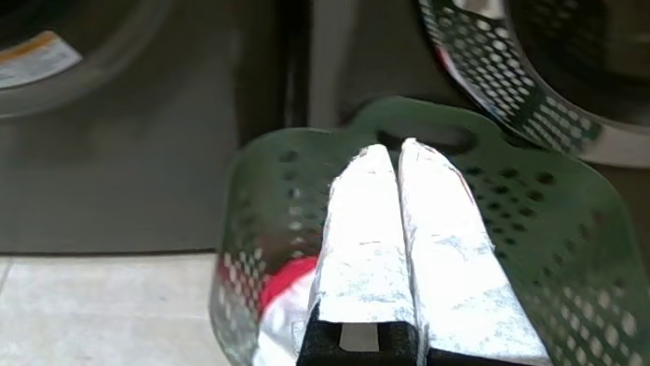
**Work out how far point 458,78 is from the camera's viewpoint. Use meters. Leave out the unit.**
0.556

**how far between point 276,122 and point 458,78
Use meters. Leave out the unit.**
0.228

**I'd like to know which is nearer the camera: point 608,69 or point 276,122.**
point 608,69

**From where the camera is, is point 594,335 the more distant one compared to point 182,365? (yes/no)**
No.

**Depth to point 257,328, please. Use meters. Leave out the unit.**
0.708

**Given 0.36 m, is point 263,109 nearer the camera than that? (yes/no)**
No.

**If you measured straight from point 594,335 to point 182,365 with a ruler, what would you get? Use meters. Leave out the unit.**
0.499

